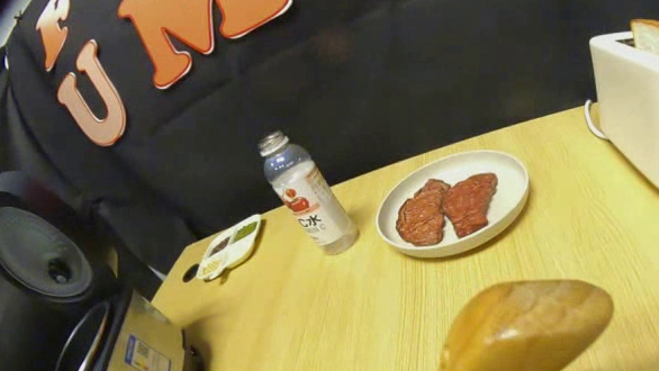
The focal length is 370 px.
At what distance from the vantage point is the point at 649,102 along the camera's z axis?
221mm

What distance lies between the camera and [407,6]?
50.8 centimetres

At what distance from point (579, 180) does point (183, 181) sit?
82.8 centimetres

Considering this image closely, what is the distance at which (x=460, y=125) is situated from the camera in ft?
1.970

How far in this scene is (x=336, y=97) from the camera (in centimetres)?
63.8

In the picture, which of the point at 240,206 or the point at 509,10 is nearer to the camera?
the point at 509,10

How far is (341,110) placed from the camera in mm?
649

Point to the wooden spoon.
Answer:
[518,351]

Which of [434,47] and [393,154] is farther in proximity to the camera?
[393,154]

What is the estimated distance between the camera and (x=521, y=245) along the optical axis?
31.1cm

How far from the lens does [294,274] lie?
511 mm

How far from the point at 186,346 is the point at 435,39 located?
63.3cm

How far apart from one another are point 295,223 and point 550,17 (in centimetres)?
59.6

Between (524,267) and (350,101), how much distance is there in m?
0.456

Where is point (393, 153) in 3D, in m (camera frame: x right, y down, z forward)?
(0.118, -0.069, 0.671)

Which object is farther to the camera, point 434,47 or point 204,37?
point 204,37

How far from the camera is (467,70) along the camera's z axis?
541mm

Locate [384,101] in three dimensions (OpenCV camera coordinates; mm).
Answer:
(88, -168, 617)
